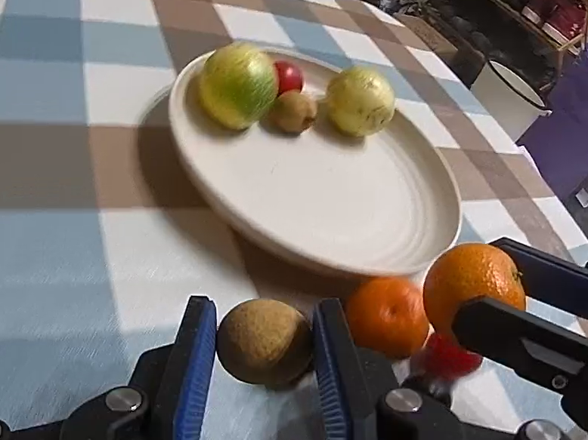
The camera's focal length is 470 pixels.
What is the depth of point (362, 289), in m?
0.208
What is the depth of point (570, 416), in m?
0.102
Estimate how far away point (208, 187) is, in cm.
21.5
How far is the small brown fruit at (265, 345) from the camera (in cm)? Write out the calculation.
Real size ≈ 2.4 cm
Endpoints: (254, 386), (278, 300)
Apparent size = sqrt((278 - 254)^2 + (386 - 300)^2) = 89 px
Depth = focal length * real size / apparent size = 470 * 2.4 / 89 = 12.7 cm
